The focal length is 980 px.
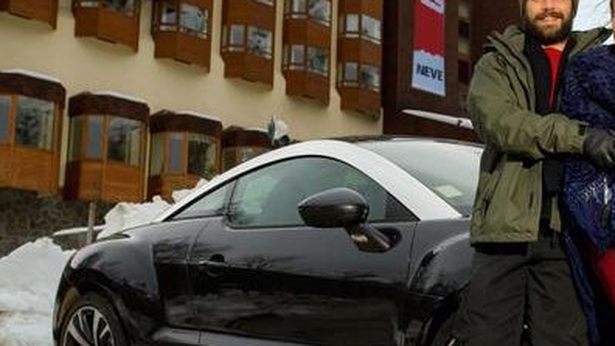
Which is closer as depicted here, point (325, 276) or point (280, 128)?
point (325, 276)

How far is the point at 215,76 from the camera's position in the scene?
32.9 meters

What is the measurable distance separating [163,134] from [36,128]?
4193 mm

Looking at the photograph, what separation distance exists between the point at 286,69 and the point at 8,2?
11042mm

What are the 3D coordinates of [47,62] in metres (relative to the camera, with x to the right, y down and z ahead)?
(-7.10, -3.02, 28.12)

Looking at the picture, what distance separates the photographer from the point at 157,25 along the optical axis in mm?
31029

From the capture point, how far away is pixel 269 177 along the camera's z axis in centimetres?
504

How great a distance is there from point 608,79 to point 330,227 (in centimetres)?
155

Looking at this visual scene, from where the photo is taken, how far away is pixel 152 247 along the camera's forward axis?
5.41m

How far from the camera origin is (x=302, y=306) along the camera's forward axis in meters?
4.45

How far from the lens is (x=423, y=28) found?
40.1m

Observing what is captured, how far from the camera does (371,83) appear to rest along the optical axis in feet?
124

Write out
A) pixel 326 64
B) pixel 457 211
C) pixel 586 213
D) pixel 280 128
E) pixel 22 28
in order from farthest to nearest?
pixel 326 64 → pixel 22 28 → pixel 280 128 → pixel 457 211 → pixel 586 213

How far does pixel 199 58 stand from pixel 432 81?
12.0 m

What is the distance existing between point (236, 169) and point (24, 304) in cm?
323

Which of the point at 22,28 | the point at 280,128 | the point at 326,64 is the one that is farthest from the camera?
the point at 326,64

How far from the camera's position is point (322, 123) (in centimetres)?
3631

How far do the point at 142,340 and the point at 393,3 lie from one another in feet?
115

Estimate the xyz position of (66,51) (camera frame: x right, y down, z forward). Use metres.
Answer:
(-6.73, -3.40, 28.66)

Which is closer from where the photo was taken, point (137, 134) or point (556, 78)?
point (556, 78)

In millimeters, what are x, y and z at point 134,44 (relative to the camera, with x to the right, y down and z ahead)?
(-5049, -3790, 29813)

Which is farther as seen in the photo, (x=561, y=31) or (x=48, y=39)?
(x=48, y=39)

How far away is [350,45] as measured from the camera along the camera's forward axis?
3748 centimetres
